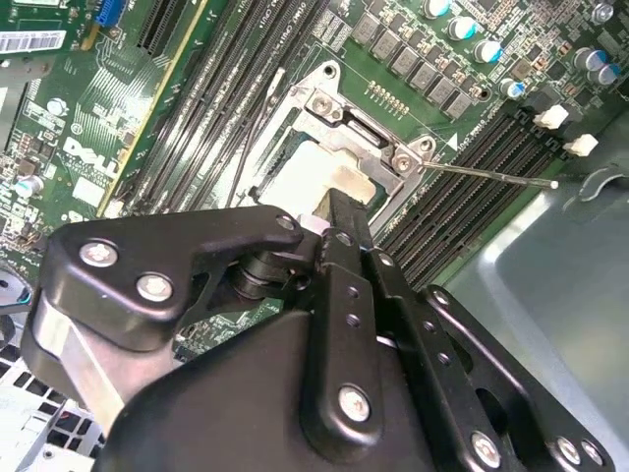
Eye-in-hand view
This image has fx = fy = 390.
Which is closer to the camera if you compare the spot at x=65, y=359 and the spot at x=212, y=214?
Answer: the spot at x=65, y=359
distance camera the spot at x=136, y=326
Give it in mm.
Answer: 65mm
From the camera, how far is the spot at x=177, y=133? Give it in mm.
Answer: 181mm
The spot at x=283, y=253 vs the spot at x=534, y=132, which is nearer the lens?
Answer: the spot at x=283, y=253
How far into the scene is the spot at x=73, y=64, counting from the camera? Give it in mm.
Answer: 170mm
